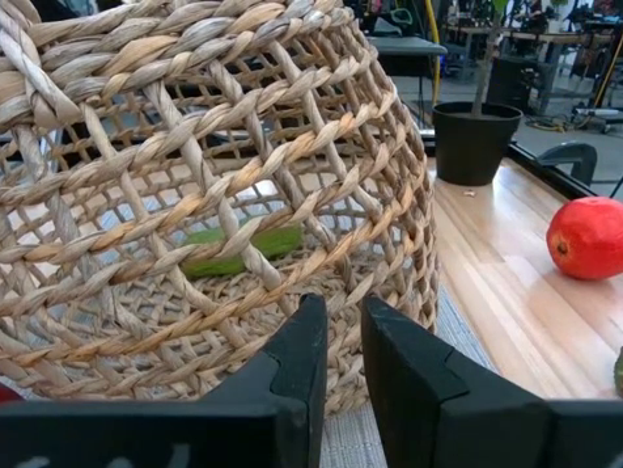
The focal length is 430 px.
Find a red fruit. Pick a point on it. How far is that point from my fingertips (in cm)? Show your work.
Where the fingertips would meet: pixel (349, 309), depth: about 10.9 cm
Red fruit: pixel (594, 234), depth: about 36.4 cm
Forward = object depth - fingertip depth = 36.4 - 10.9 = 25.5 cm
Right of the fingertips: about 23.7 cm
Down from the fingertips: about -2.0 cm
Distance = sqrt(forward^2 + right^2 + down^2) = sqrt(25.5^2 + 23.7^2 + (-2.0)^2) = 34.9 cm
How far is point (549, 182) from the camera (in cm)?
60.7
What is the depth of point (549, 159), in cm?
62.4
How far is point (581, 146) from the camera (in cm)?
62.3
